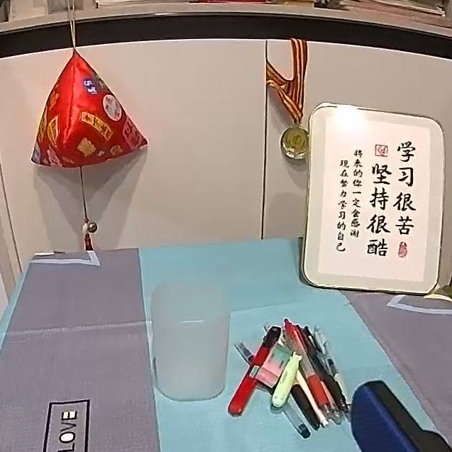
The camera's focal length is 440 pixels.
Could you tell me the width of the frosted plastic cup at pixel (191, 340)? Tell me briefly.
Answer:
About 6.8 cm.
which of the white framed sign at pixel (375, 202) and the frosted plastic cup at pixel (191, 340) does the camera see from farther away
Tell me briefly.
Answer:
I'd go with the white framed sign.
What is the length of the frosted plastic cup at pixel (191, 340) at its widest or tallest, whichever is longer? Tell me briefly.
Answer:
Approximately 11.6 cm.
